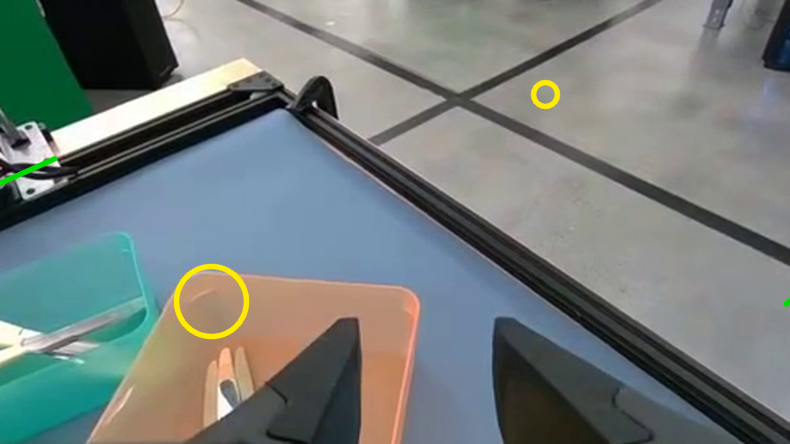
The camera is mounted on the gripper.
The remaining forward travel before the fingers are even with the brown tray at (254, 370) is 263 mm.
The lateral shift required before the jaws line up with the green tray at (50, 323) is 288 mm to the left.
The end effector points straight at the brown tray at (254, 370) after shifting 104 mm to the left and 170 mm down.
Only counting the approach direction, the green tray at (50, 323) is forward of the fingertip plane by 307 mm.
